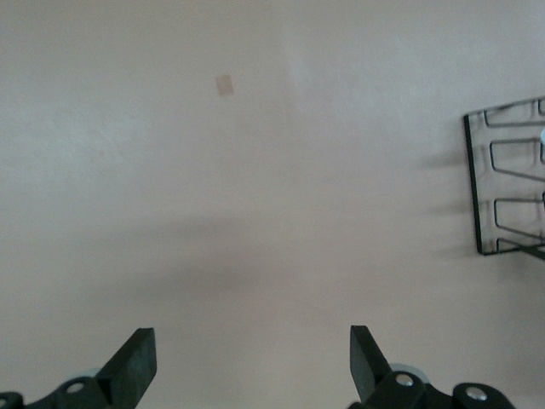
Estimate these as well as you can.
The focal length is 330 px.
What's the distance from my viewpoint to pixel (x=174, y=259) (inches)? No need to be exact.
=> roughly 22 in
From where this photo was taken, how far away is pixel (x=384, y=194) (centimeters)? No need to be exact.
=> roughly 52 cm
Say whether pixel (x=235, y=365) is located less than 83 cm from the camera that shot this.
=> yes
